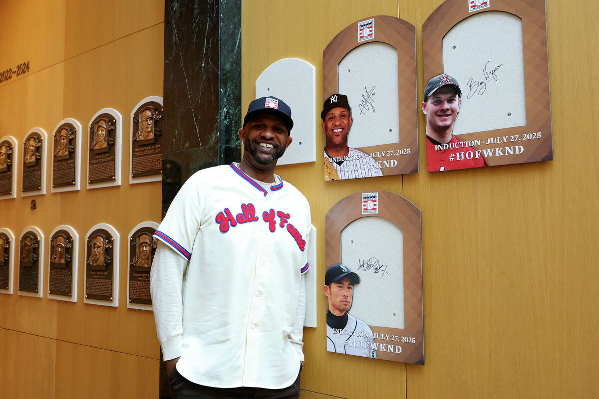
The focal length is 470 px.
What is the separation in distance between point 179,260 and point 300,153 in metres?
0.84

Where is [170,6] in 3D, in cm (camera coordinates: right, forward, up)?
(-77, 283, 116)

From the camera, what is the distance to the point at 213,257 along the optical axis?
1899 mm

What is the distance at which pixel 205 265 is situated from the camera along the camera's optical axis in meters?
1.90

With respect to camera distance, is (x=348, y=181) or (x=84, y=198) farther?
(x=84, y=198)

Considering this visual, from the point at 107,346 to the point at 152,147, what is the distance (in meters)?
1.35

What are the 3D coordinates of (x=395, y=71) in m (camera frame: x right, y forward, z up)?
(0.43, 2.10, 0.58)

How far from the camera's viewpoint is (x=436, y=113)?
1.97m

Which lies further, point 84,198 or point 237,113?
point 84,198

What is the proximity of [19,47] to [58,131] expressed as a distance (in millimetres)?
1052

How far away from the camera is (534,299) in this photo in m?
1.73

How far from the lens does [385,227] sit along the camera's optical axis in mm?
2084

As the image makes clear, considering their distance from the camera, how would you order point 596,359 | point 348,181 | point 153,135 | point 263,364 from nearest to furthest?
point 596,359 < point 263,364 < point 348,181 < point 153,135

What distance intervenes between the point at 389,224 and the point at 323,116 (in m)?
0.63

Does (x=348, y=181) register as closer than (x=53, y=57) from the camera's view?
Yes

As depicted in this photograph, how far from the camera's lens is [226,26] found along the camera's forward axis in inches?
102

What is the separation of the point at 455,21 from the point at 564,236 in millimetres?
956

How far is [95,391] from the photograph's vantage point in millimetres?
3143

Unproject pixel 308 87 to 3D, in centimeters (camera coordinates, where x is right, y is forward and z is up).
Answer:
(4, 238, 57)

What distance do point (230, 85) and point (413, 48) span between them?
1.01m

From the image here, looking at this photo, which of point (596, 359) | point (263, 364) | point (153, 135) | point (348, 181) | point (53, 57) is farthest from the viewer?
point (53, 57)

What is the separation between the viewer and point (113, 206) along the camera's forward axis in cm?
318

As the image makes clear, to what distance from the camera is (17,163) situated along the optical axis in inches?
154
